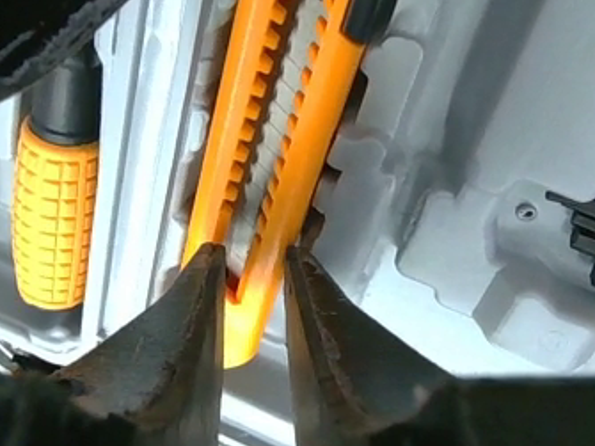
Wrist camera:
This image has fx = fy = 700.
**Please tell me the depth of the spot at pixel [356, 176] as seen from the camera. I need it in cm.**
Around 13.8cm.

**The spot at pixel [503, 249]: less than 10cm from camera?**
No.

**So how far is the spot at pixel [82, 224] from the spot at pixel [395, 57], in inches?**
Around 3.3in.

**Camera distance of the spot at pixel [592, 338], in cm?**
Around 14.2cm.

